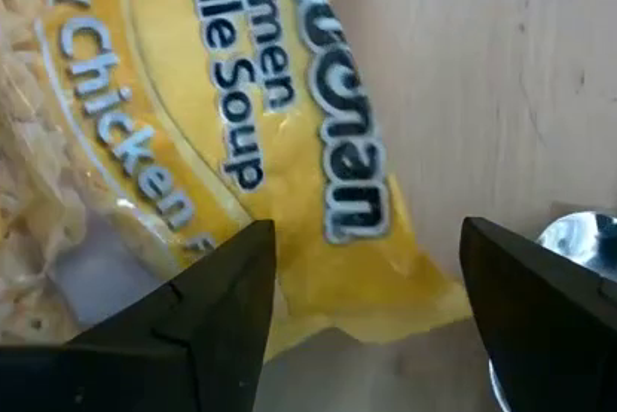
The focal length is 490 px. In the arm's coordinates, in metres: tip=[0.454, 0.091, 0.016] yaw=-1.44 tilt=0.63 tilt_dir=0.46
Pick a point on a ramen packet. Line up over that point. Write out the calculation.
Ramen packet: at (147, 79)
Spot straight below the gripper: (379, 245)
Gap right in the image ≈ -0.046 m
Gap up in the image ≈ 0.034 m
Image right, in the arm's axes = (cos(yaw), sin(yaw)) = (cos(-1.44), sin(-1.44)) = (0.130, -0.991)
Image up, in the arm's axes = (-sin(yaw), cos(yaw)) = (0.991, 0.130)
Move = gap right · image right + gap up · image up = -0.046 · (0.130, -0.991) + 0.034 · (0.991, 0.130) = (0.028, 0.050) m
Goal = tip + move = (0.454, 0.091) + (0.028, 0.050) = (0.482, 0.141) m
Length of the move = √(0.028² + 0.050²) = 0.057 m
Lined up to begin with (within 0.02 m)? 0.057 ≥ 0.02, so no
